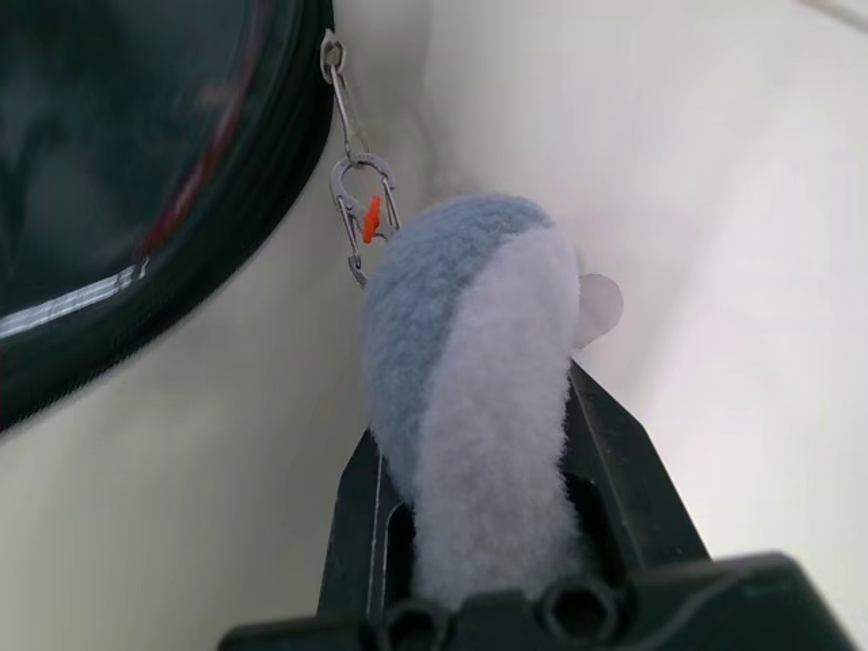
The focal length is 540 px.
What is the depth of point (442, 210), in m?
0.074
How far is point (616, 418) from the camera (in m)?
0.067
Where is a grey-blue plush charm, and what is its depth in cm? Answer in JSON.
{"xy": [467, 395], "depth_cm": 6.1}
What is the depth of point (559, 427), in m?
0.065
